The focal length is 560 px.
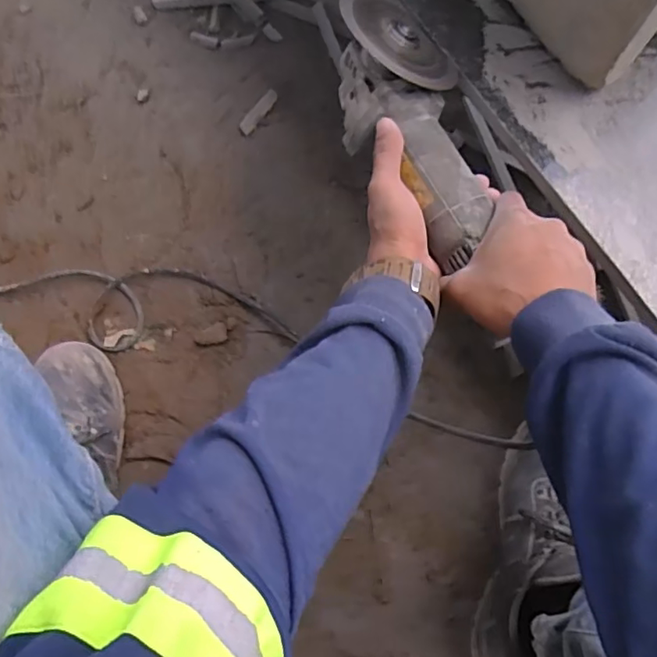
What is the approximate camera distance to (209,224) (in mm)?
690

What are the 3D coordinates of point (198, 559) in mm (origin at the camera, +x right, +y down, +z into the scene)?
(-53, 94, 226)

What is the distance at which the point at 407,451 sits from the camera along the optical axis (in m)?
0.644

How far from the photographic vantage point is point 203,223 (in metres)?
0.690

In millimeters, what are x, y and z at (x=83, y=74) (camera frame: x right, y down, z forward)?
(-321, -332, 730)

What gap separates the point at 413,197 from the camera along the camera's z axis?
41.0 centimetres

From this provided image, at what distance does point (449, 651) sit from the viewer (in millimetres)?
586

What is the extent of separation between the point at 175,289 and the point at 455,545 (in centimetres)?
43.9

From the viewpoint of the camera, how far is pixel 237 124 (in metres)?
0.713

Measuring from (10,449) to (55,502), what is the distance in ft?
0.106

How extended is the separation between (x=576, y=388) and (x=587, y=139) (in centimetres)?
23.8

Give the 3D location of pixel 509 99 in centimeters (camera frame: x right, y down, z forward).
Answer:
(14.2, -18.0, 43.9)

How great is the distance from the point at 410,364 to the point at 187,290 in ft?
1.344

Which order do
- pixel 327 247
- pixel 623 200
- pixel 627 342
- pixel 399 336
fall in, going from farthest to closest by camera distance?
pixel 327 247 > pixel 623 200 > pixel 399 336 > pixel 627 342

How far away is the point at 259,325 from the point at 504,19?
39.9 centimetres

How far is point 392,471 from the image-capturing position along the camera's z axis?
0.636 m

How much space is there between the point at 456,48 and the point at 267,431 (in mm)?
349

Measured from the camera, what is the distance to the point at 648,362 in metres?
0.288

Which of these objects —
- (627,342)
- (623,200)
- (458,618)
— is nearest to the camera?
(627,342)

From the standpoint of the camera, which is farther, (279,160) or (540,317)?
(279,160)

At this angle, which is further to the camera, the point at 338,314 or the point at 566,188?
the point at 566,188

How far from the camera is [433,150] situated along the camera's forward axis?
415mm
